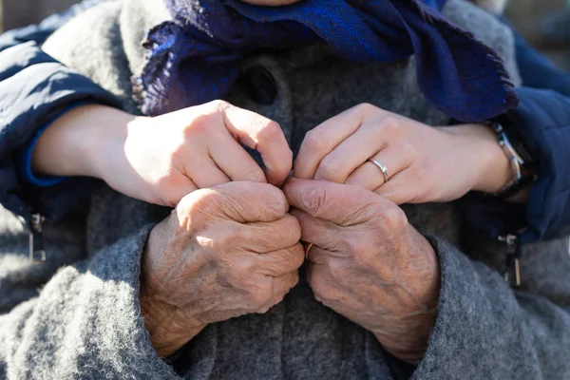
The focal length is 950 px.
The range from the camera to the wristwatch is 54.9 centimeters.
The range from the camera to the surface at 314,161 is 49.0 centimeters.
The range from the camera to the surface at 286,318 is 55.1 centimeters.
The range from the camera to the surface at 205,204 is 47.5 centimeters.
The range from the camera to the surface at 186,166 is 48.3 centimeters.
